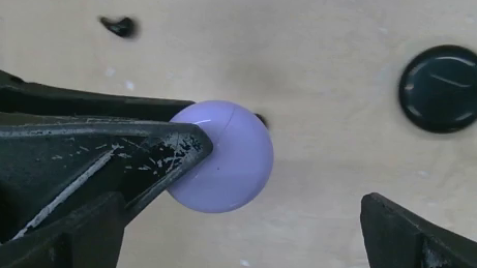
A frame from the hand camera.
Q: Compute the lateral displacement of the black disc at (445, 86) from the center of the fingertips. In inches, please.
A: 4.3in to the right
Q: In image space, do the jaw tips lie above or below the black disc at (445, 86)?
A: below
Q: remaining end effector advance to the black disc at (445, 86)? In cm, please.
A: 8.6cm
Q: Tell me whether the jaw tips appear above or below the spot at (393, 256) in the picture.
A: above
